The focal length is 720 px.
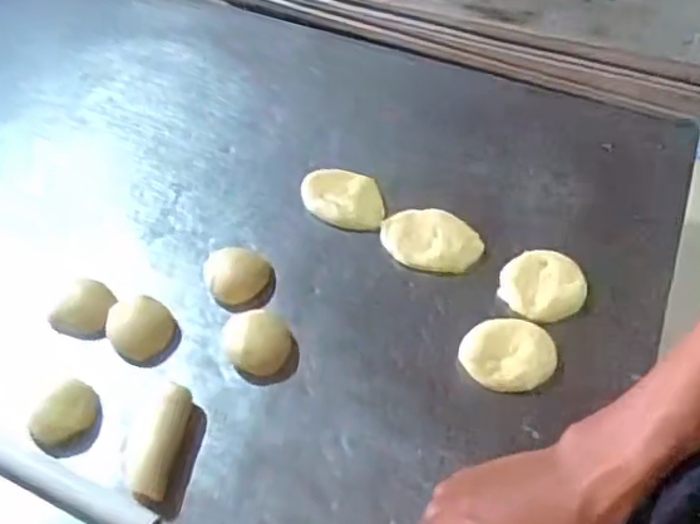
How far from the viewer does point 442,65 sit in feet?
2.755

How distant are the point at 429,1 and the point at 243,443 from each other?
1.882ft

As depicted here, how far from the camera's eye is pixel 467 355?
1.967ft

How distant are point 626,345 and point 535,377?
3.57 inches

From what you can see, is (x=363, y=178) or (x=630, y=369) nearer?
(x=630, y=369)

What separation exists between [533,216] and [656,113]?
0.655 ft

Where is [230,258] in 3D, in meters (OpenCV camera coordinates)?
(-0.109, -0.003, 0.658)

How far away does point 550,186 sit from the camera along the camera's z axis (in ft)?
2.421

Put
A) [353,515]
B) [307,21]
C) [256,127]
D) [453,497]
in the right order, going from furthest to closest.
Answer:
1. [307,21]
2. [256,127]
3. [353,515]
4. [453,497]

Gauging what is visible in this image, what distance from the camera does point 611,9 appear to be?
87.0 cm

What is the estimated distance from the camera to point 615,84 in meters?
0.782

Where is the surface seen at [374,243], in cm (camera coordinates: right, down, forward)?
(2.3, -1.7, 68.1)

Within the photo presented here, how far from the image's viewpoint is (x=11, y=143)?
753mm

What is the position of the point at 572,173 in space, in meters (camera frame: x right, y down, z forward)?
(0.231, -0.092, 0.748)

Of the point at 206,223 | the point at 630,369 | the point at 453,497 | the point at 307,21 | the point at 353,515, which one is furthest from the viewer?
the point at 307,21

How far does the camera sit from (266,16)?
2.911 ft

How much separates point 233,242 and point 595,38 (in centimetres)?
47.9

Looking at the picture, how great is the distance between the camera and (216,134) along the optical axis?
77.7 centimetres

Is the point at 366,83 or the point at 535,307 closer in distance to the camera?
the point at 535,307

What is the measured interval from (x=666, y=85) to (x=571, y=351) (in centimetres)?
33.3

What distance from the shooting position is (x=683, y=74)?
747 millimetres

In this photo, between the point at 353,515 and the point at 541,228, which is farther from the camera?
the point at 541,228

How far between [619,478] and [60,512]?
39.2 cm
